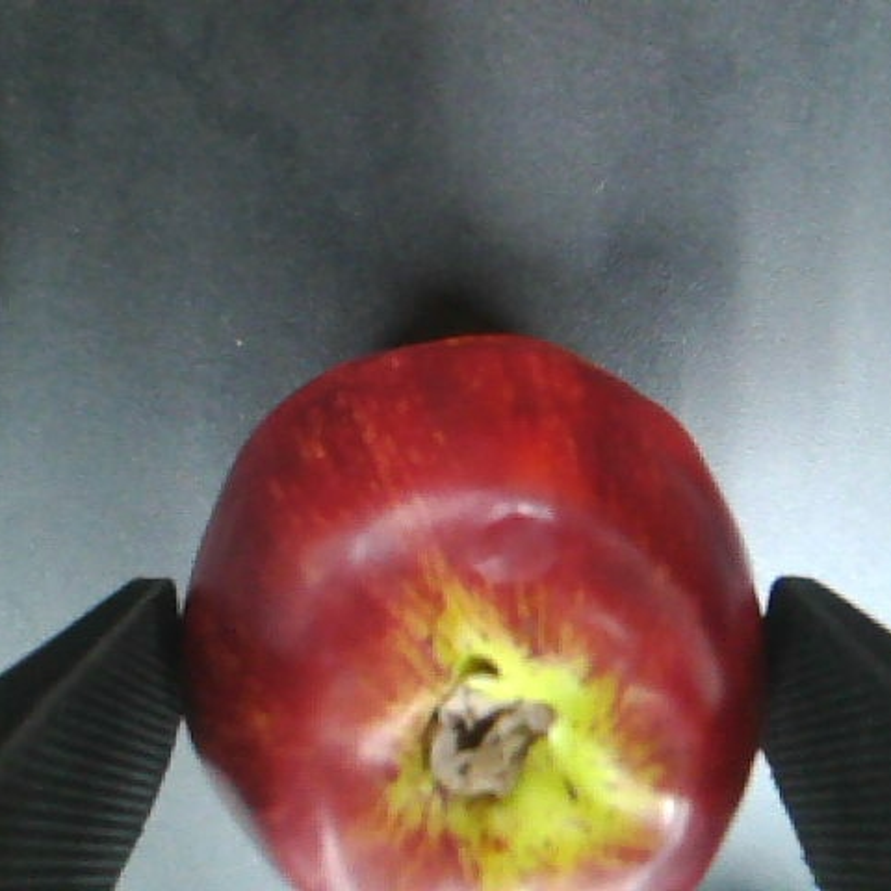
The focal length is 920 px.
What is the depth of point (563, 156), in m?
0.162
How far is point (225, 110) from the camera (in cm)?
15.8
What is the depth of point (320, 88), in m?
0.158
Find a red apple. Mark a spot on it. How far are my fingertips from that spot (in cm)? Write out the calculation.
Where the fingertips would meet: at (484, 650), depth ≈ 12.0 cm
Red apple: at (476, 645), depth ≈ 9.9 cm
Ahead = object depth − fingertip depth = 9.9 − 12.0 = -2.1 cm
Right of the fingertips ≈ -0.1 cm
Down from the fingertips ≈ -0.6 cm
Straight-line distance = √(ahead² + right² + down²) = √((-2.1)² + (-0.1)² + (-0.6)²) = 2.2 cm
